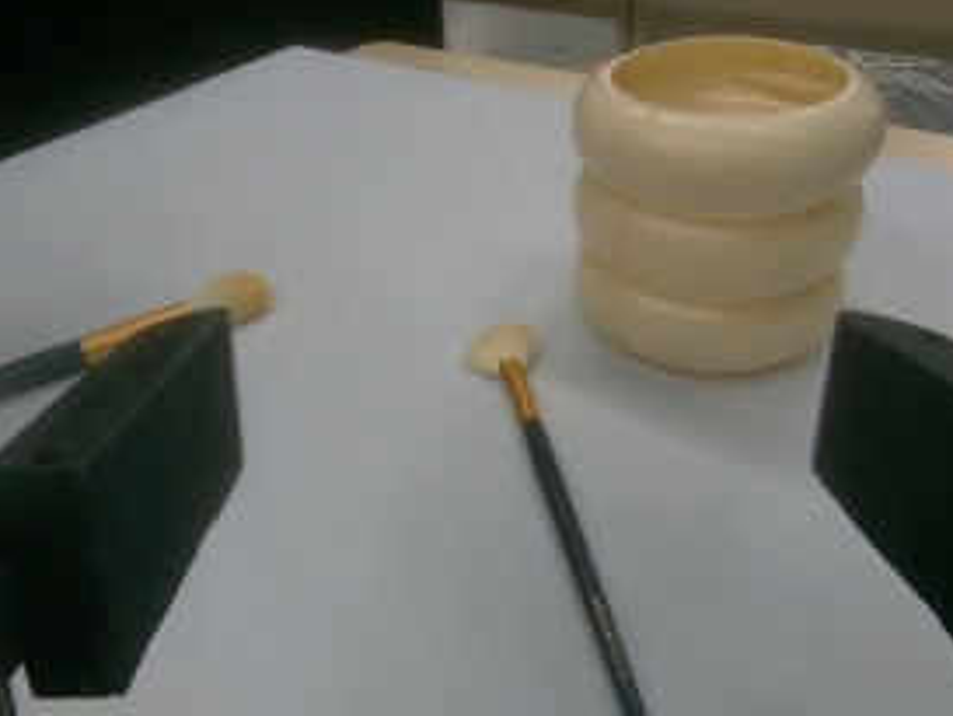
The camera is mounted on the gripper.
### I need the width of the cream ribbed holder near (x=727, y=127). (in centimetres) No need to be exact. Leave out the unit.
10

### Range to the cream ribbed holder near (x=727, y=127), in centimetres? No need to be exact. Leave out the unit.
23

